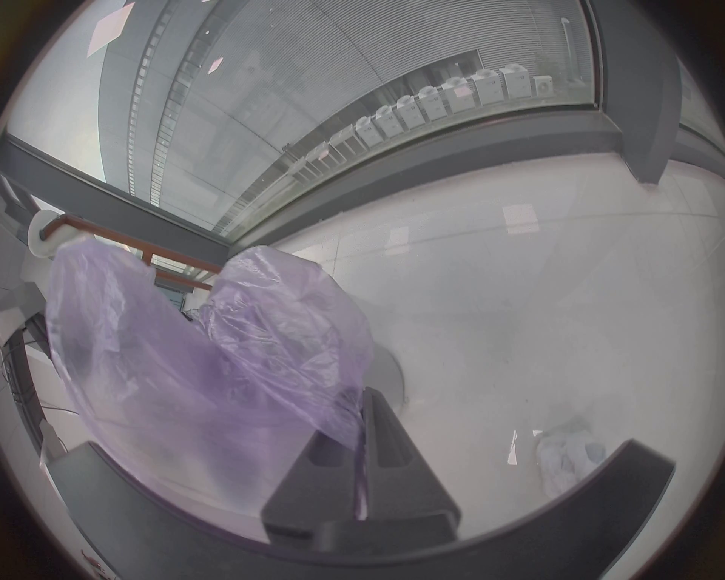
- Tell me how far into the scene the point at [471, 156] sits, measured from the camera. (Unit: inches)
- 10.9 inches.
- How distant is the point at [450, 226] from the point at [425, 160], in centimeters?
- 13.8 centimeters.
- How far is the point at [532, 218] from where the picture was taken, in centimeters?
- 22.6 centimeters.
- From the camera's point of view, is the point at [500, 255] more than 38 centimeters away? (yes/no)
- No.
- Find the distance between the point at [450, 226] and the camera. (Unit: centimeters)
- 30.5 centimeters.
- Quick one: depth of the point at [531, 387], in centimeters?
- 17.9 centimeters.
